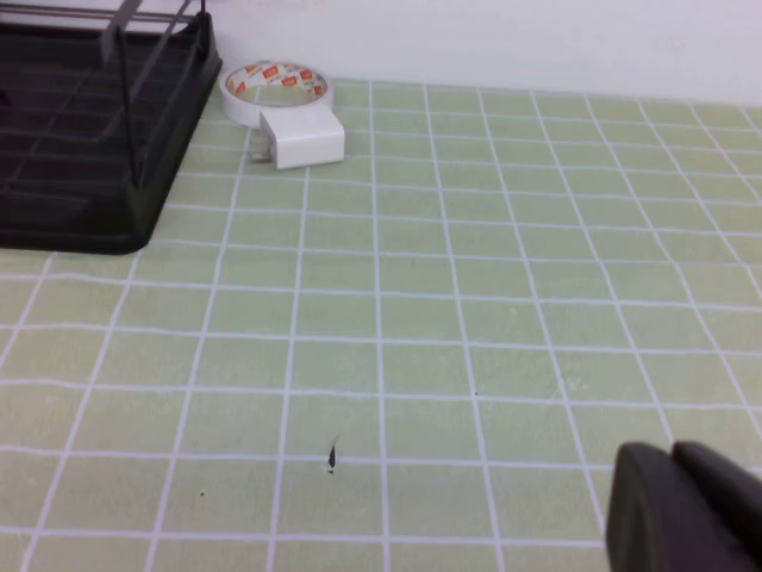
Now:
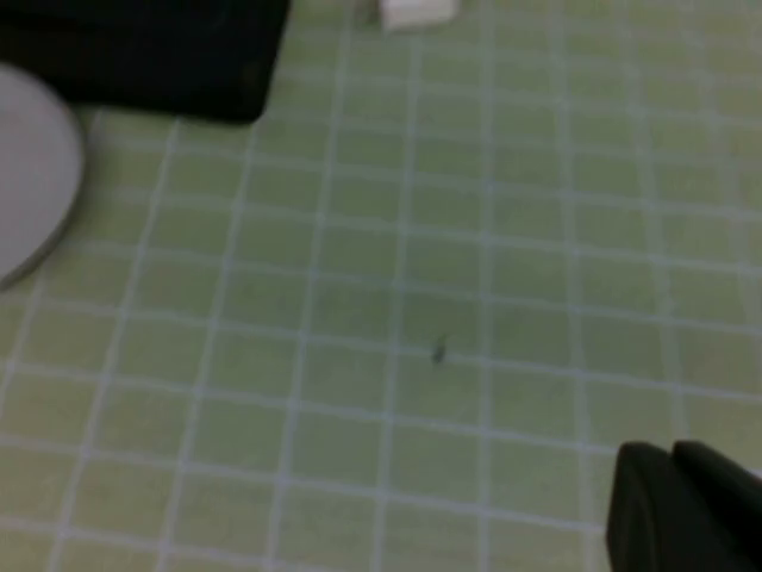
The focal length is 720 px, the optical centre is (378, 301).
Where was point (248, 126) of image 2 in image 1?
[131, 254]
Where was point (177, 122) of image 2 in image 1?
[55, 253]
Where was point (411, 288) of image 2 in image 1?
[301, 393]
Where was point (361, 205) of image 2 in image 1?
[247, 317]
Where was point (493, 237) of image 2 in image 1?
[388, 340]
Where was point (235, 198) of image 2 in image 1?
[109, 317]
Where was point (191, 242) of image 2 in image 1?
[54, 361]
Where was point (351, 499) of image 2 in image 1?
out of view
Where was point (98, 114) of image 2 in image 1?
out of view
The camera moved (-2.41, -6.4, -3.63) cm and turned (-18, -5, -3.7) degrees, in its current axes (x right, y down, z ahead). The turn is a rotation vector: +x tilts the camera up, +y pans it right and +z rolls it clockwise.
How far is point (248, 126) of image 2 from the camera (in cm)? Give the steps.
Match in image 1: (131, 254)
Lens distortion: small
Without the rotation = (131, 254) rotated by (18, 5, 3.7) degrees = (195, 3)
Parallax in y = 3 - 126 = -123 px
Pixels from centre = 3 - 301 = -298 px
Depth = (focal length × move down - pixels from centre × move ahead) / parallax = (720 × (-6.4) - (-298) × (-3.63)) / (-123) = (-4608 - 1081.74) / (-123) = -5689.74 / (-123) = 46.3 cm
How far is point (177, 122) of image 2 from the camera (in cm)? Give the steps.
Match in image 1: (55, 253)
Lens distortion: small
Without the rotation = (55, 253) rotated by (18, 5, 3.7) degrees = (118, -1)
Parallax in y = -1 - 122 = -123 px
Pixels from centre = -1 - 301 = -302 px
Depth = (focal length × move down - pixels from centre × move ahead) / parallax = (720 × (-6.4) - (-302) × (-3.63)) / (-123) = (-4608 - 1096.26) / (-123) = -5704.26 / (-123) = 46.4 cm
